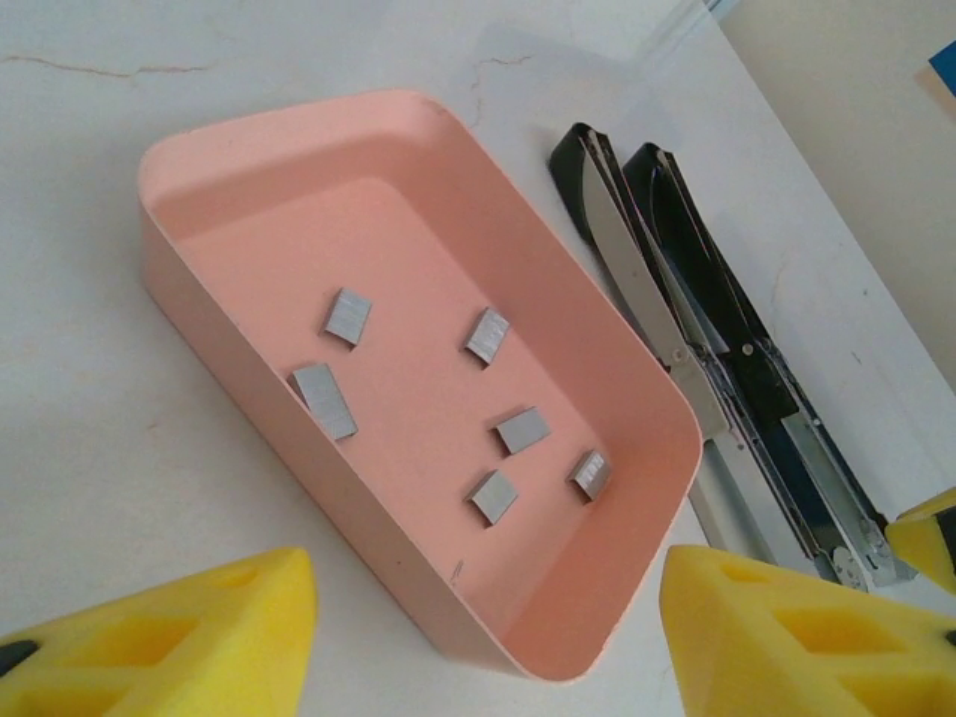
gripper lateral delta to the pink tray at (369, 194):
Left 48 millimeters.
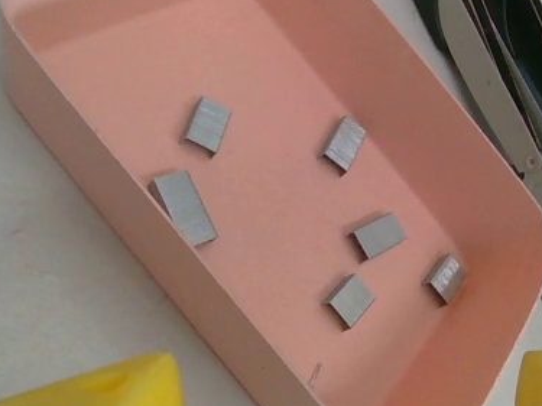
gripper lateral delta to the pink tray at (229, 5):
Left 50 millimeters.
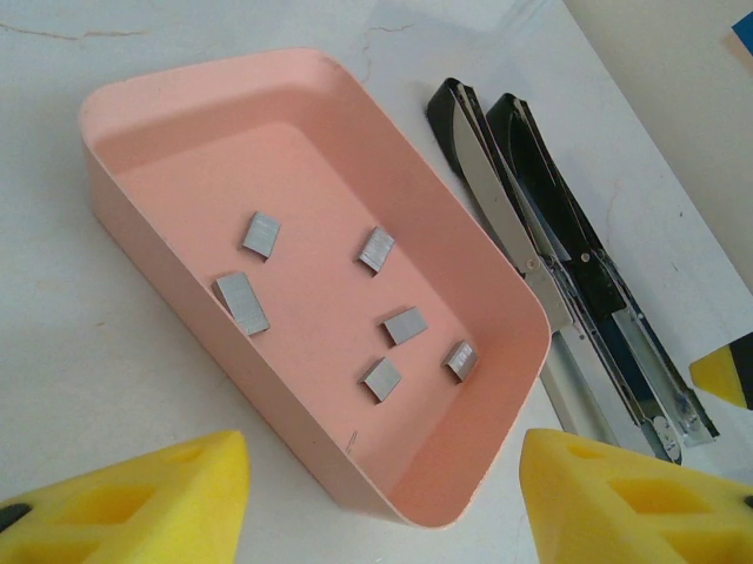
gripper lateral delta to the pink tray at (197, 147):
Left 82 millimeters.
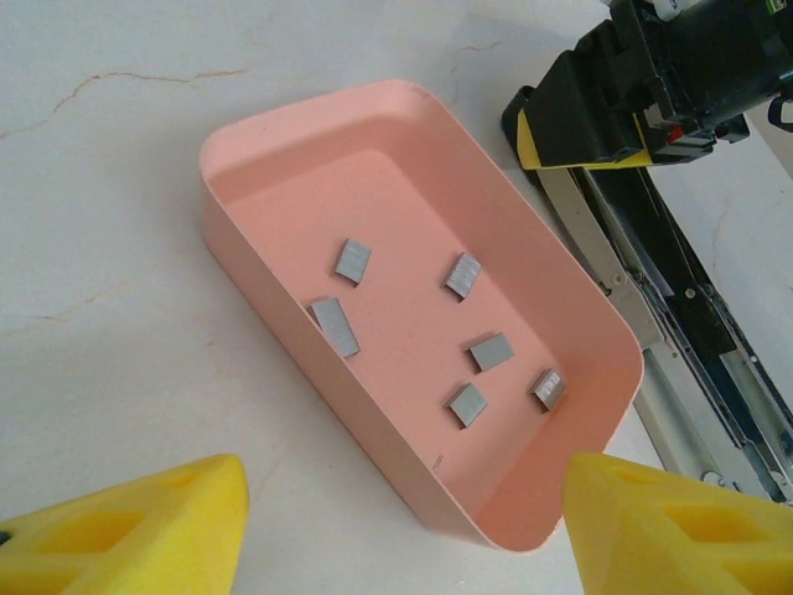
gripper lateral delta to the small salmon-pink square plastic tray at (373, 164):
Left 15 millimeters.
